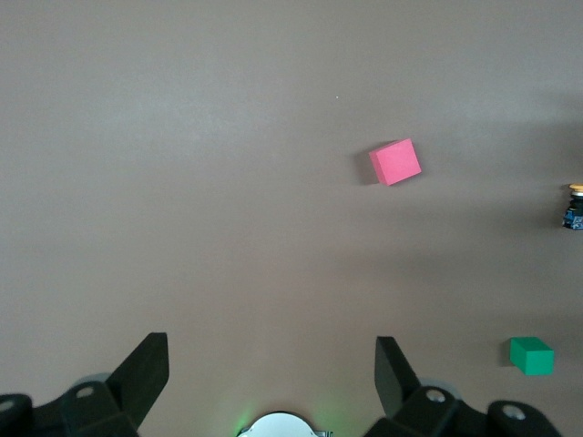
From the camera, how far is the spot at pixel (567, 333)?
It's roughly 685 mm from the lens.
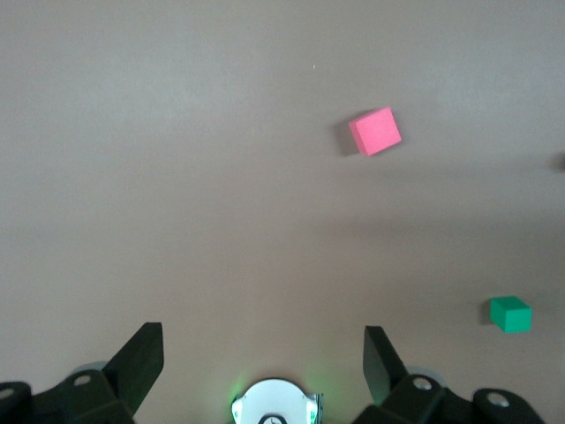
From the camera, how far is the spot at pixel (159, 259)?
It's roughly 668 mm from the lens.
